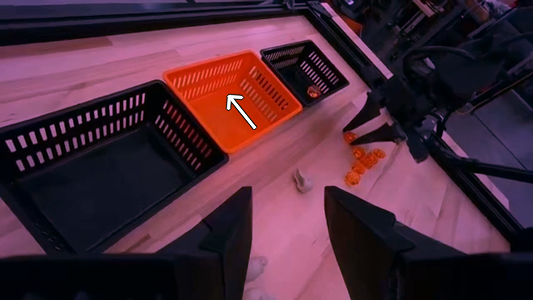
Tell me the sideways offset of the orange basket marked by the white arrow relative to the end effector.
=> 6.8 cm to the left
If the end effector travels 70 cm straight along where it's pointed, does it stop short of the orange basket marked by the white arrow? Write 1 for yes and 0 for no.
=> 0
